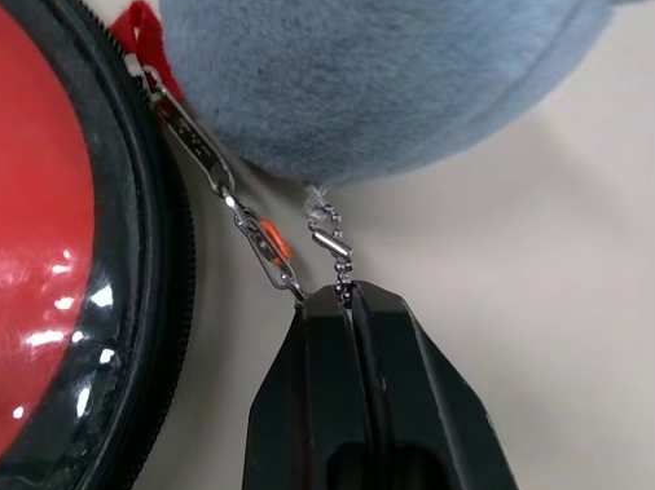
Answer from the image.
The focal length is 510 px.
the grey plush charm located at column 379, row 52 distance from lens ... 7.1 cm.
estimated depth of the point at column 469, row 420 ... 6.5 cm.
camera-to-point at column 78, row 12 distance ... 9.8 cm.
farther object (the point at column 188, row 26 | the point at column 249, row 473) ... The point at column 188, row 26.
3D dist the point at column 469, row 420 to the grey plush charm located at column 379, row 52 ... 5.0 cm.
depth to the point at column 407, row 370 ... 6.9 cm.
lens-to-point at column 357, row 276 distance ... 10.4 cm.
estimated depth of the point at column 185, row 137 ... 10.4 cm.
